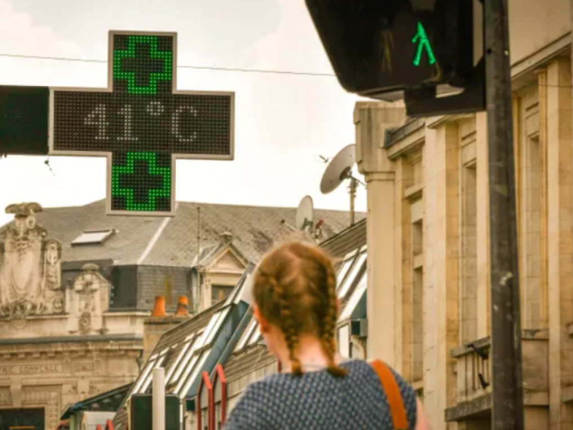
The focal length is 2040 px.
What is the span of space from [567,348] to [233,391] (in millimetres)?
27894

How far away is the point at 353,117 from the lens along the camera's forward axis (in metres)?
32.0

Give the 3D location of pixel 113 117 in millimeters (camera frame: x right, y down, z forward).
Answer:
(-1065, -597, 12534)

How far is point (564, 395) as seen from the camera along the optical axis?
20655mm

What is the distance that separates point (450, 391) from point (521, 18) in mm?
6991

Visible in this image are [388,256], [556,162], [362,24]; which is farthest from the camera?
[388,256]

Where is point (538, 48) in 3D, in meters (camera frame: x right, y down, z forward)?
(2.55, -1.68, 20.62)

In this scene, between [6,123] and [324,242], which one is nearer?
[6,123]

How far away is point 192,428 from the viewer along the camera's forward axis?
2219 inches

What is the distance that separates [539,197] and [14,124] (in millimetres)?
10656

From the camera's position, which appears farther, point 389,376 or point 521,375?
point 521,375

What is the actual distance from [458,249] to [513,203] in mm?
19827

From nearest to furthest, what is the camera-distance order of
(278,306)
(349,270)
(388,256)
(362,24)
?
(278,306) → (362,24) → (388,256) → (349,270)

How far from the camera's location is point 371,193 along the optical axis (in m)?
31.5

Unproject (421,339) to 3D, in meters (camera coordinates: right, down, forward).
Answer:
(2.02, 1.86, 30.59)

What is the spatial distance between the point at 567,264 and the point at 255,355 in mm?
29022

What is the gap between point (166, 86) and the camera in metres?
12.6

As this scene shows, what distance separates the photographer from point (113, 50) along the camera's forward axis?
41.2ft

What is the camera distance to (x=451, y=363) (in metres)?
26.7

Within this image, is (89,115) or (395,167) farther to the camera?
(395,167)

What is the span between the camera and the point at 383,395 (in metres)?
5.03

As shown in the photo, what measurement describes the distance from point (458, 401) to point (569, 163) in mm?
4933

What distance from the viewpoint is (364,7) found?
6794 mm
